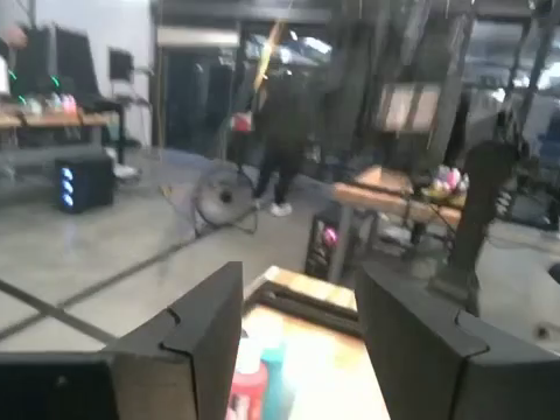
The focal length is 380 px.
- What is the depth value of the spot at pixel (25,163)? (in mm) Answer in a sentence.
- From the lens, the spot at pixel (25,163) is about 2933 millimetres away.
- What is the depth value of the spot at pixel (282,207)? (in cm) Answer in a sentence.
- Measured from the camera, the spot at pixel (282,207) is 405.2 centimetres away.
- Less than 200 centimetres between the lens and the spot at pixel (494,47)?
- no
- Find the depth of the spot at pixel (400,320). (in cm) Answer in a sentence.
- In camera coordinates, the spot at pixel (400,320) has a depth of 7.9 centimetres.
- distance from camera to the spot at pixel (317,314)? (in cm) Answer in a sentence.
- Measured from the camera, the spot at pixel (317,314) is 77.0 centimetres away.
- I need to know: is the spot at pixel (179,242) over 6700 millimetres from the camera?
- no
